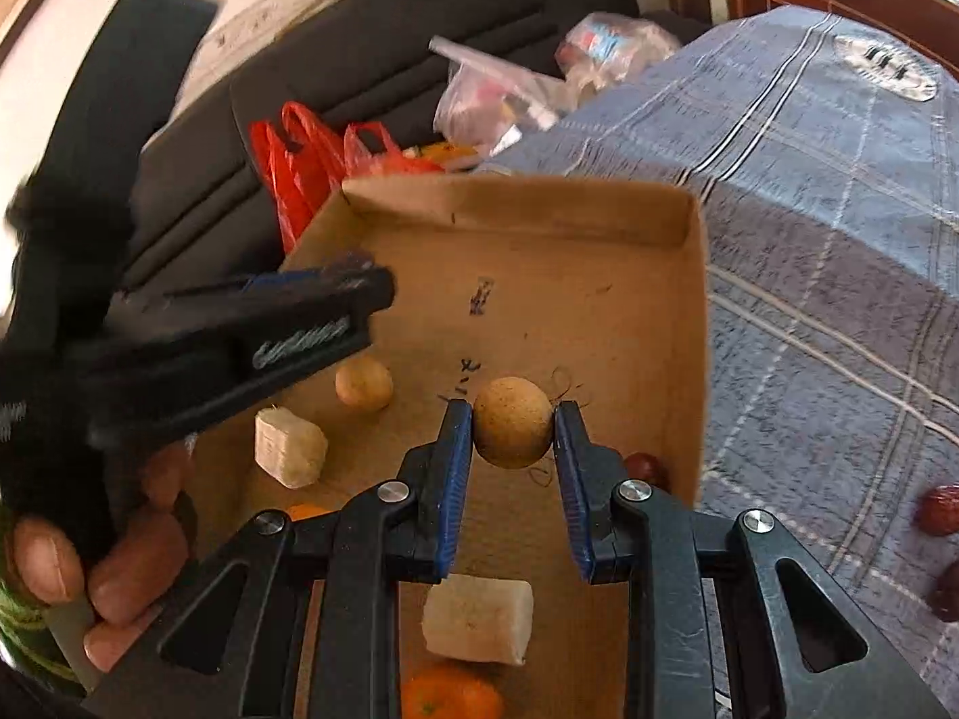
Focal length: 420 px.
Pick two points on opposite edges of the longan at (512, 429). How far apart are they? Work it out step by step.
Physical size ≈ 2.7 cm
Opposite edges: (512, 376), (512, 469)
Size in pixels = 469 - 376 = 93 px
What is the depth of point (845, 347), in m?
0.14
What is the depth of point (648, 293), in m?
0.18
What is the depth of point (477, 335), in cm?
19.2
